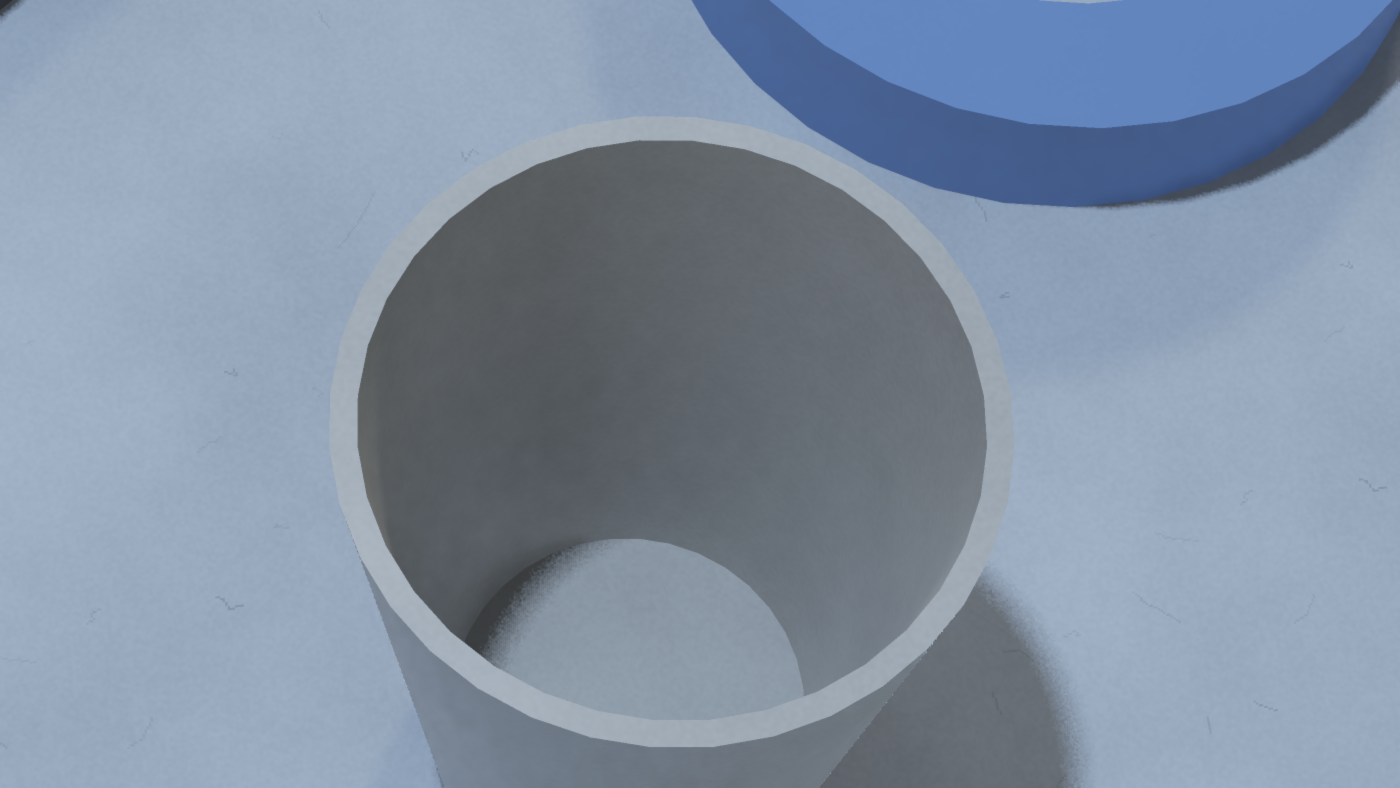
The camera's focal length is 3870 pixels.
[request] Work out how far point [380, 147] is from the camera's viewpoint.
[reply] ~54.0 centimetres.
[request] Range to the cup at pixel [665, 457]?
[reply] ~49.5 centimetres.
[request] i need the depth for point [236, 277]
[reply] ~53.0 centimetres.
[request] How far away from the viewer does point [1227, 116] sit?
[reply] ~52.7 centimetres.
